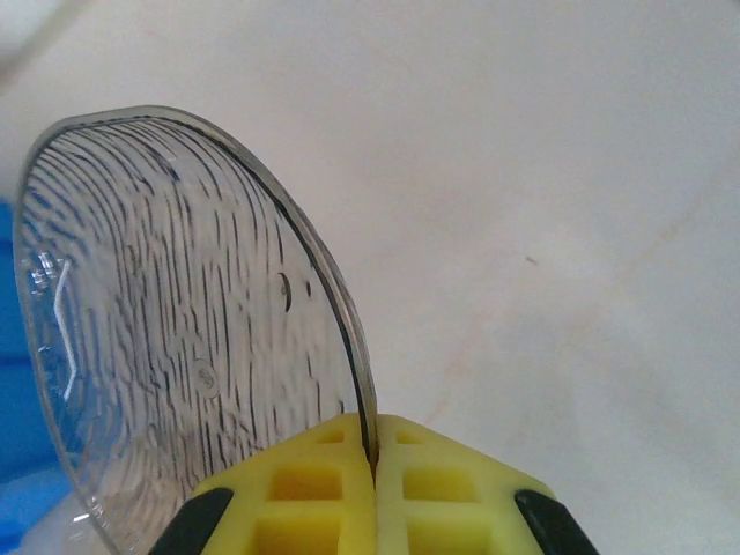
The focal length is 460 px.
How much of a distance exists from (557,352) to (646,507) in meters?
0.073

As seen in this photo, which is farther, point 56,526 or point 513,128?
point 56,526

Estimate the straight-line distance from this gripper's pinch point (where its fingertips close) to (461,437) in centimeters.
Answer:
14.2

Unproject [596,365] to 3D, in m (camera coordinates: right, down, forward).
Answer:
(0.104, 0.040, 0.206)

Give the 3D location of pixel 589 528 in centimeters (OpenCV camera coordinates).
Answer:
(9.8, 11.1, 19.9)

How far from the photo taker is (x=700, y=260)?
19.8 centimetres

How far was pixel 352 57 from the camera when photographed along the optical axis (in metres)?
0.266

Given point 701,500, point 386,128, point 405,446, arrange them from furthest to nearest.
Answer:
point 386,128
point 701,500
point 405,446

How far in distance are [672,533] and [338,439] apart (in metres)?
0.190

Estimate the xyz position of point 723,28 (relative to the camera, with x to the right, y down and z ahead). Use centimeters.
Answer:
(16.3, -11.4, 20.7)

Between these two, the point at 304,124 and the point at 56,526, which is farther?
the point at 56,526

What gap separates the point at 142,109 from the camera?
313 millimetres

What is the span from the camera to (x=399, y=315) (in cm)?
23.8

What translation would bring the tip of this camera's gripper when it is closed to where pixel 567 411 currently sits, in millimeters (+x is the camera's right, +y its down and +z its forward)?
(90, 28, 114)

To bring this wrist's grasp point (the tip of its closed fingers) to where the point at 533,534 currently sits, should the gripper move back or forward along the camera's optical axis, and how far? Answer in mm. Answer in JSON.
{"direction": "back", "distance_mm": 40}

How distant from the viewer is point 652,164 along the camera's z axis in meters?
0.209

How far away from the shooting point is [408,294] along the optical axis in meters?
0.238

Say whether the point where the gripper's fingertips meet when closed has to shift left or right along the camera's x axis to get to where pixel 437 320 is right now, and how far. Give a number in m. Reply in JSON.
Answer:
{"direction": "right", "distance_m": 0.034}

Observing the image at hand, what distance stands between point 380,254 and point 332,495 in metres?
0.181

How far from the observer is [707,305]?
19.6cm

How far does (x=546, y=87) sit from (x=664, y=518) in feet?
0.673

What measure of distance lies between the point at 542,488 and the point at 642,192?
0.625 ft

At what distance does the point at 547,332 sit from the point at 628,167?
8.7 centimetres

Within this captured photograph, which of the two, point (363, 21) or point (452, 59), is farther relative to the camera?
point (363, 21)

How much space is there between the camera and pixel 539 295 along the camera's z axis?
0.714ft

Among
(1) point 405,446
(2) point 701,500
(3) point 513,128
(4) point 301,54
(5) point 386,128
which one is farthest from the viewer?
(4) point 301,54

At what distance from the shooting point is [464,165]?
237mm
